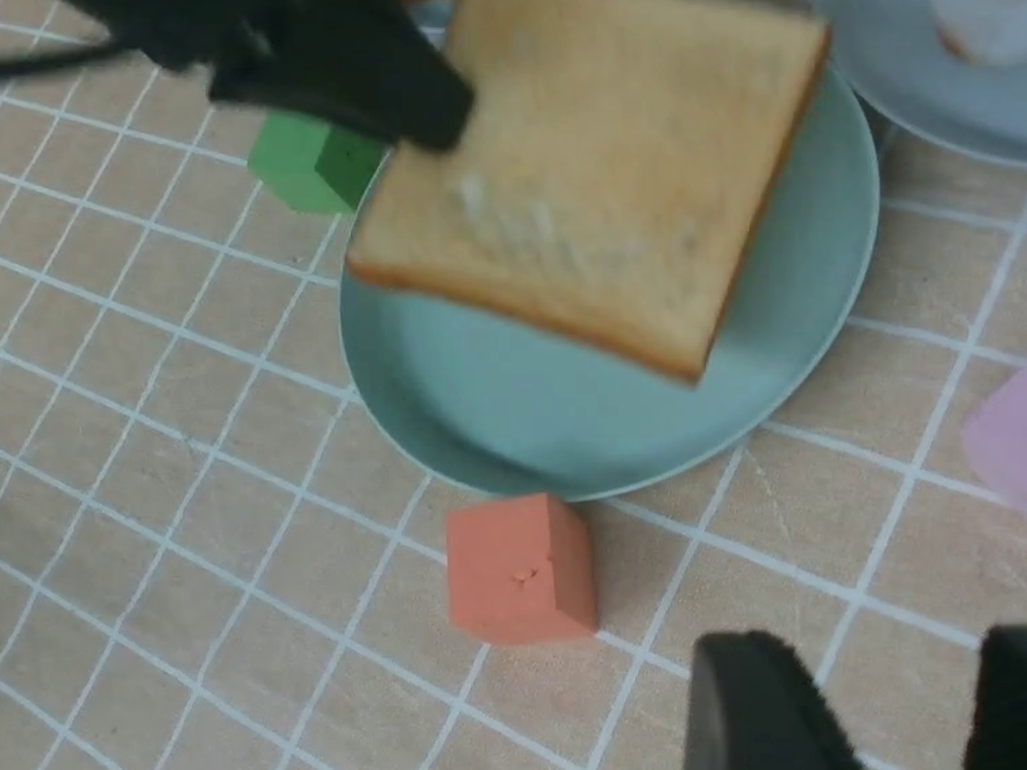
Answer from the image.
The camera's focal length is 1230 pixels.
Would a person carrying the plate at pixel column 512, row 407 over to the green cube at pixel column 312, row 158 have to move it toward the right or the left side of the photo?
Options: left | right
left
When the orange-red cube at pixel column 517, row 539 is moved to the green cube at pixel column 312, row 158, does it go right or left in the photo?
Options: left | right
left
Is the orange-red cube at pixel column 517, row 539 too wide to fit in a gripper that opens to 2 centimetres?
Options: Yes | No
Yes
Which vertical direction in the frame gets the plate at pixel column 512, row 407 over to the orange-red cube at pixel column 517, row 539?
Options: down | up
down
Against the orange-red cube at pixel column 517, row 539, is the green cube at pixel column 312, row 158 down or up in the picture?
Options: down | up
up
